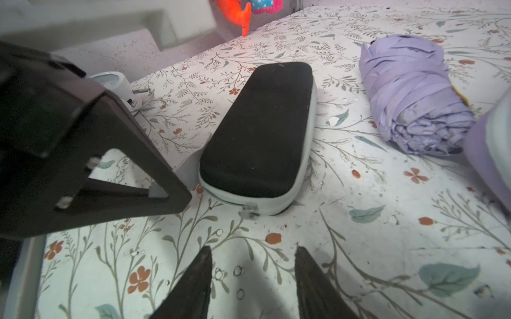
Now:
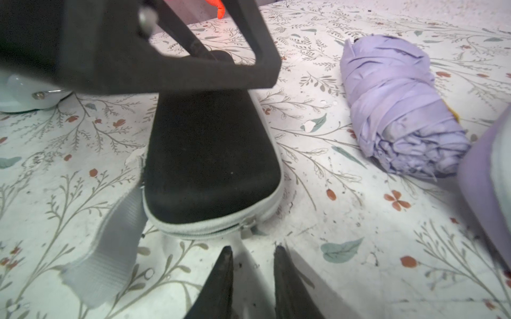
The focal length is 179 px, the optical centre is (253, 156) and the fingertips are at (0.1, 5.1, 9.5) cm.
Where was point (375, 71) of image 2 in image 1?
[390, 69]
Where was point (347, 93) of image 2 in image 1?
[367, 90]
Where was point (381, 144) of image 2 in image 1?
[397, 128]
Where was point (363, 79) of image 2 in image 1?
[380, 76]
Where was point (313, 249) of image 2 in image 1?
[343, 214]
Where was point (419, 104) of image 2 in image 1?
[429, 92]
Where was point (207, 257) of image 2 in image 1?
[259, 221]
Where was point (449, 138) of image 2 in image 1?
[456, 117]
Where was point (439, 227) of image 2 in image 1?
[455, 195]
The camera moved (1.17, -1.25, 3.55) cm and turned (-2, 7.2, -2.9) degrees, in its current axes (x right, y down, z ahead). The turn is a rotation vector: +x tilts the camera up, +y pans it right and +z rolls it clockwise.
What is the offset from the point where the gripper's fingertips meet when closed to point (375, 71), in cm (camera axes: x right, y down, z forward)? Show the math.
Match in image 1: (390, 69)
Lens distortion: small
Without the rotation = (390, 69) rotated by (2, -7.2, 2.9) degrees = (363, 75)
Parallax in x = 363 - 375 = -12 px
Pixels from centre = 363 - 253 = 110 px
Depth = (focal length × move right - pixels from centre × move ahead) / parallax = (179 × 1.17 - 110 × 3.55) / (-12) = (209.43 - 390.5) / (-12) = -181.07 / (-12) = 15.1 cm
Right of the camera ≈ 10.4 cm
Down from the camera ≈ -6.7 cm
From the fingertips = (right, down, depth) - fingertips = (10.4, -6.7, 15.1) - (0.1, 5.1, 9.5) = (10.3, -11.8, 5.6) cm
Between the fingers? no
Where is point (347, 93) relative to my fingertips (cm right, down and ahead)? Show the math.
Match in image 1: (367, 90)
Lens distortion: small
Without the rotation = (367, 90) rotated by (2, -7.2, 2.9) degrees = (342, 93)
Parallax in x = 342 - 347 = -5 px, too small to triangulate
Estimated depth ≈ 17.8 cm
Right of the camera ≈ 9.4 cm
Down from the camera ≈ -5.8 cm
From the fingertips = (right, down, depth) - fingertips = (9.4, -5.8, 17.8) - (0.1, 5.1, 9.5) = (9.3, -10.9, 8.3) cm
Between the fingers? no
